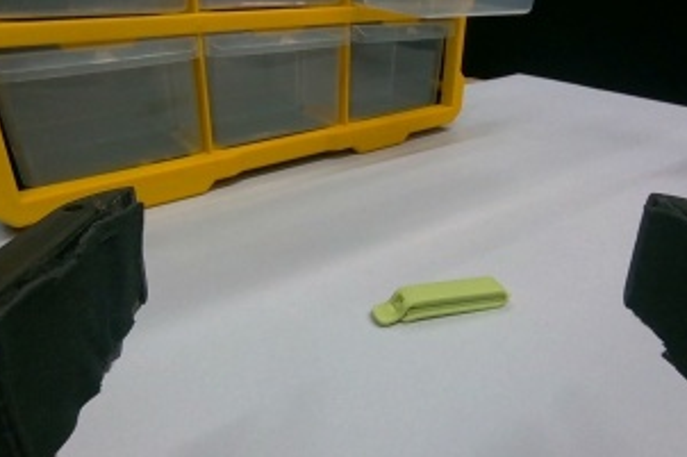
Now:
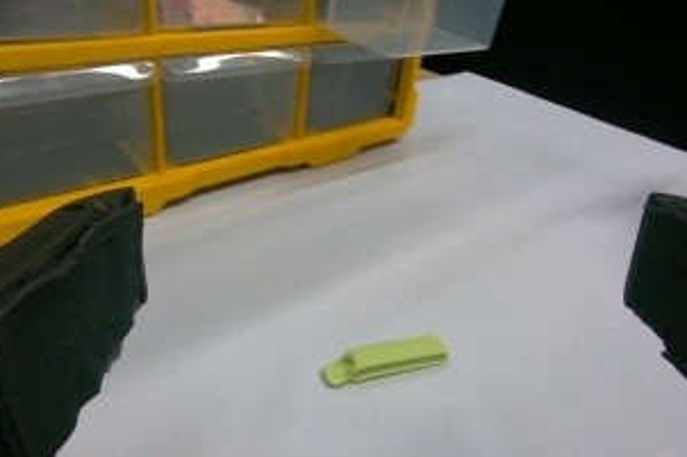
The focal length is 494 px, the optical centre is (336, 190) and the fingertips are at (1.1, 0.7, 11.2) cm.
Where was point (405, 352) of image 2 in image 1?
[460, 290]
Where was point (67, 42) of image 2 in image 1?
[118, 18]
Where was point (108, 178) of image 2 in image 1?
[159, 157]
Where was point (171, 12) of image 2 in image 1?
out of view
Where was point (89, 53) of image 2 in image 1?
[138, 29]
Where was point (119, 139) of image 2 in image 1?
[169, 119]
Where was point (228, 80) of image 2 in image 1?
[271, 61]
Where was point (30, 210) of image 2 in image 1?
[87, 184]
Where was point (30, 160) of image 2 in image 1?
[87, 135]
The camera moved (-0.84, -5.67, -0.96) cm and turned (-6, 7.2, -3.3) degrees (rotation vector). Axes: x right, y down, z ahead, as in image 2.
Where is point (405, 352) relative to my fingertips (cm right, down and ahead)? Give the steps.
Same point in image 1: (460, 290)
Lens distortion: small
Corrected for the turn = (460, 290) rotated by (6, -7.2, 3.3) degrees = (390, 240)
Parallax in y = 240 - 352 = -112 px
Pixels from centre = 240 - 190 = 50 px
Depth = (focal length × move down - pixels from centre × move ahead) / parallax = (494 × (-5.67) - 50 × (-0.96)) / (-112) = (-2800.98 - (-48)) / (-112) = -2752.98 / (-112) = 24.6 cm
Right of the camera = (x - centre x) × depth / focal length = (405 - 336) × 24.6 / 494 = 3.4 cm
Down from the camera = (y - centre y) × depth / focal length = (352 - 190) × 24.6 / 494 = 8.1 cm
Offset = (right, down, depth) - fingertips = (3.4, 8.1, 24.6) - (1.1, 0.7, 11.2) = (2.3, 7.4, 13.4) cm
Would closing now pinch that exact spot? no
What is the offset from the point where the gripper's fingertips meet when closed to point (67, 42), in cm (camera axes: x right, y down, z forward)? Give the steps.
Same point in image 1: (118, 18)
Lens distortion: small
Corrected for the turn = (118, 18) rotated by (6, -7.2, 3.3) degrees = (40, -73)
Parallax in y = -73 - 42 = -115 px
Pixels from centre = -73 - 190 = -263 px
Depth = (focal length × move down - pixels from centre × move ahead) / parallax = (494 × (-5.67) - (-263) × (-0.96)) / (-115) = (-2800.98 - 252.48) / (-115) = -3053.46 / (-115) = 26.6 cm
Right of the camera ≈ -14.7 cm
Down from the camera ≈ -8.0 cm
Offset = (right, down, depth) - fingertips = (-14.7, -8.0, 26.6) - (1.1, 0.7, 11.2) = (-15.8, -8.7, 15.4) cm
Would closing now pinch that exact spot? no
